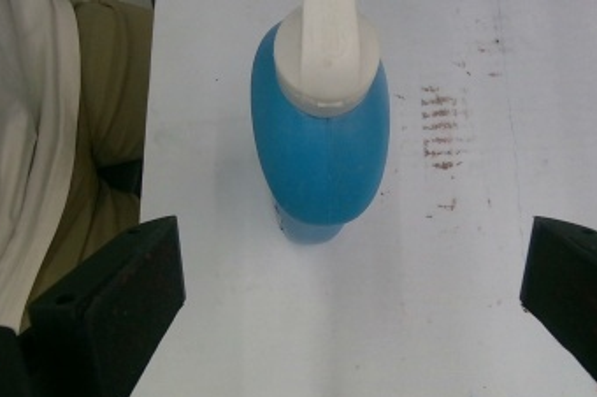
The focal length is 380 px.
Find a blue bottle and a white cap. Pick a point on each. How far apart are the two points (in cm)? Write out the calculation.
Blue bottle: pixel (320, 88), depth ≈ 11.4 cm
White cap: pixel (327, 55), depth ≈ 10.9 cm
Gap in the image plane ≈ 0.9 cm
Depth gap = 11.4 - 10.9 = 0.5 cm
Straight-line distance = √(gap in the image plane² + depth gap²) = √(0.9² + 0.5²) = 1.0 cm
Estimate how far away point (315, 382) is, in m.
0.279
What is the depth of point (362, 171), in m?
0.141
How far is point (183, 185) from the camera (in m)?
0.297
